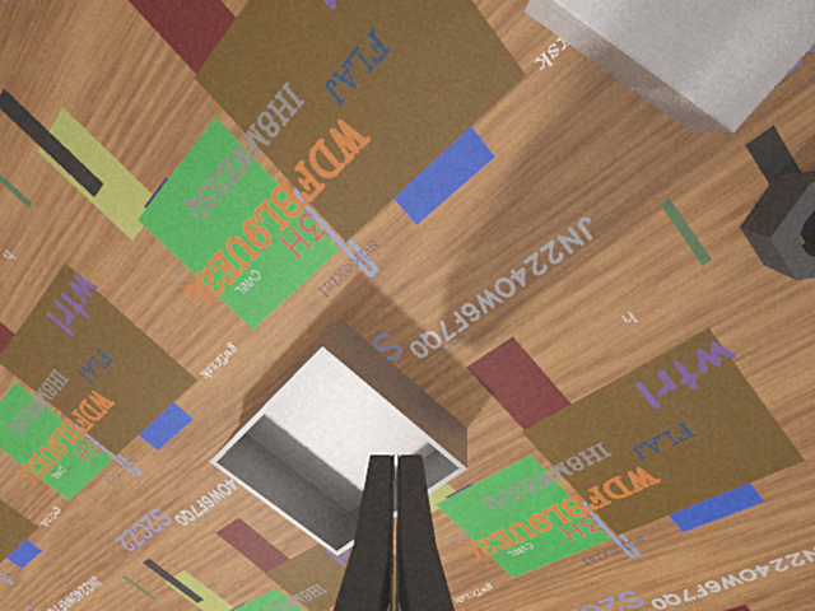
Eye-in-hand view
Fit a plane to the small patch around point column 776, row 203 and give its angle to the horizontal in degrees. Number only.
90
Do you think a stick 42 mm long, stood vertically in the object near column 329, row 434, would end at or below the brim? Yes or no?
no
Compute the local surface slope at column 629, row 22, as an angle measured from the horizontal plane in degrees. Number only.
0
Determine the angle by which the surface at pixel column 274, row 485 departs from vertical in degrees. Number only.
0
